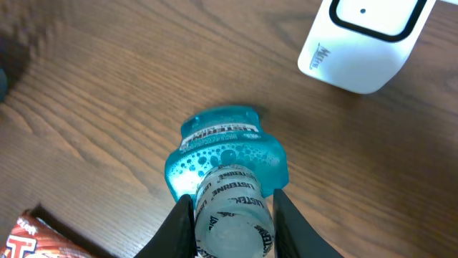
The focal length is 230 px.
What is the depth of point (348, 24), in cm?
20.6
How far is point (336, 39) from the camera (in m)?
0.209
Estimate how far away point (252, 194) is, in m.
0.081
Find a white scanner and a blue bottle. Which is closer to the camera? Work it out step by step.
White scanner: pixel (365, 36), depth ~ 20.3 cm
Blue bottle: pixel (225, 155), depth ~ 11.6 cm
Depths: 11.6 < 20.3
Closer: blue bottle
